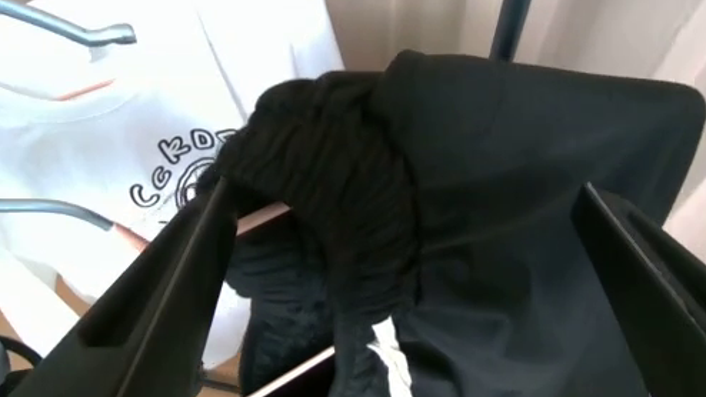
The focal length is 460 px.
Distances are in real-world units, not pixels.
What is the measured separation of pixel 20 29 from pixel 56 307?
315 mm

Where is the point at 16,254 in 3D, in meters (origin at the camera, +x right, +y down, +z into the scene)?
(-0.366, 0.062, 0.510)

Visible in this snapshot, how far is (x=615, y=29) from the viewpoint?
54.8 centimetres

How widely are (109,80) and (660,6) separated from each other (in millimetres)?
594

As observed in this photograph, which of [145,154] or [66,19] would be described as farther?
[145,154]

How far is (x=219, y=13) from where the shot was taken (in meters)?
0.49

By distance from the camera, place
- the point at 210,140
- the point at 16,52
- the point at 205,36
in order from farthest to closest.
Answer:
the point at 210,140 → the point at 205,36 → the point at 16,52

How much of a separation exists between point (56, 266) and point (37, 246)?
41 mm

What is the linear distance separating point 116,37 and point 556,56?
51.7 centimetres

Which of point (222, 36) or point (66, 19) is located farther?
point (222, 36)

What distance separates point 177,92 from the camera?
51.2 cm

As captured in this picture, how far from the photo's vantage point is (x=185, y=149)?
577 millimetres

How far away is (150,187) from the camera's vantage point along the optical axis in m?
0.57

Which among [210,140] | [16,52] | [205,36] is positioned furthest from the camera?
[210,140]

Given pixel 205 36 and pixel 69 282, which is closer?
pixel 205 36

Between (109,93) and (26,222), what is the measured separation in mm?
173

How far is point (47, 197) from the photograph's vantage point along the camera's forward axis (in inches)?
19.88

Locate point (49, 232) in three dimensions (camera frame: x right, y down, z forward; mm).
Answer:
(-341, 38, 527)

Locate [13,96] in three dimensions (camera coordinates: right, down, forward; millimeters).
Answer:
(-306, -92, 430)

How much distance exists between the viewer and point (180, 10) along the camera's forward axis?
0.46 metres

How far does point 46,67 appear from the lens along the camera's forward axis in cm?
43.2

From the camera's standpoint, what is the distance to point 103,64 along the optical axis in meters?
0.46

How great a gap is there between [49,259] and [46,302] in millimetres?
49
